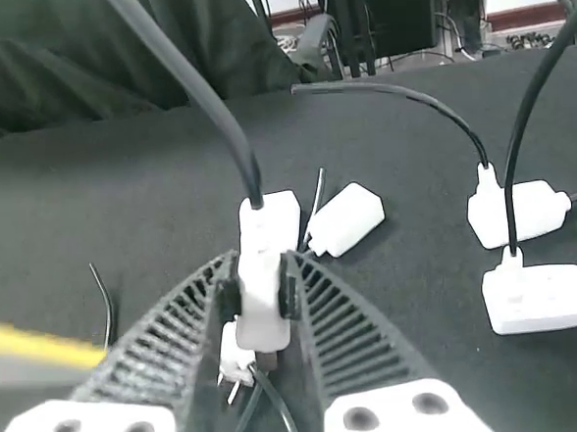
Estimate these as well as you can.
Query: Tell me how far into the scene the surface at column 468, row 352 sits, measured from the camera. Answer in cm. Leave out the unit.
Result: 24.0
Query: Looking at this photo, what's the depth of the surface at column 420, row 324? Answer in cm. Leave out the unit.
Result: 25.7
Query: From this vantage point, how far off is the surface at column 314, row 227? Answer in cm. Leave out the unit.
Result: 30.1
